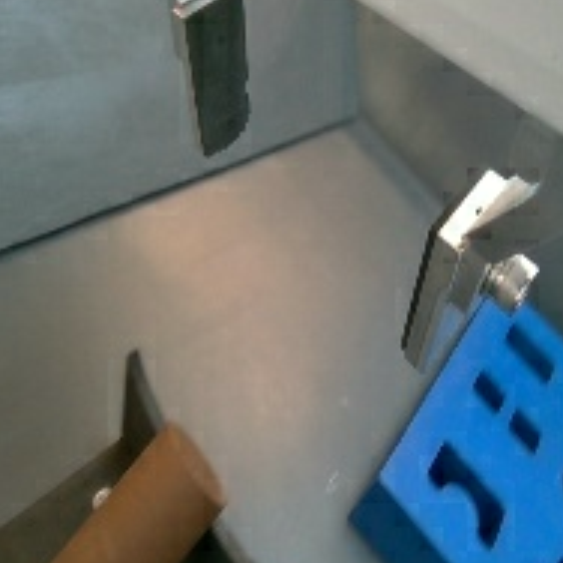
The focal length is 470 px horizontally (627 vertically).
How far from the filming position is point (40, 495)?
10.39 inches

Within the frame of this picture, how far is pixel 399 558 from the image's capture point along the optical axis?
29.2 centimetres

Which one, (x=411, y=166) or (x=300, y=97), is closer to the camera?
(x=300, y=97)

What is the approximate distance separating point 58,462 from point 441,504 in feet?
0.769

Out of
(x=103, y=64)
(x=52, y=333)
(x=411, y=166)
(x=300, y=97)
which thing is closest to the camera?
(x=52, y=333)

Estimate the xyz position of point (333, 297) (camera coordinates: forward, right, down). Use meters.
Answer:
(0.424, 0.048, 0.012)

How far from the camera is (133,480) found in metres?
0.203

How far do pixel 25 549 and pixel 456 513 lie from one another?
9.77 inches

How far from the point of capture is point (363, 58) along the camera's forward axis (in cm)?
59.2

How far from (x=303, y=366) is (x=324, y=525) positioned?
97 millimetres

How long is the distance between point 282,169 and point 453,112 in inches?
8.13

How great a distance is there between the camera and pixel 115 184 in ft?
1.279

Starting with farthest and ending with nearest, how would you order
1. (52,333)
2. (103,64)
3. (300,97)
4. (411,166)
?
1. (411,166)
2. (300,97)
3. (103,64)
4. (52,333)

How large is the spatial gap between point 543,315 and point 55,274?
0.481 m

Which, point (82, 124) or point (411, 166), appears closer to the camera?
point (82, 124)

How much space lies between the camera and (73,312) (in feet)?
1.090

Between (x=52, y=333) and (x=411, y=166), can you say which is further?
(x=411, y=166)

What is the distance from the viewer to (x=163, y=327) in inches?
13.78

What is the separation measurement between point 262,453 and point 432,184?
1.164ft

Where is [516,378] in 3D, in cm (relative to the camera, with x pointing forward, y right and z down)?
(36.6, 18.8, 5.9)

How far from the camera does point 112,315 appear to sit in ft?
1.118

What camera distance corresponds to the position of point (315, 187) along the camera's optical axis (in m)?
0.502

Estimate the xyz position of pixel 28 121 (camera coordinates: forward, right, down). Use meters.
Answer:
(0.346, -0.184, -0.087)
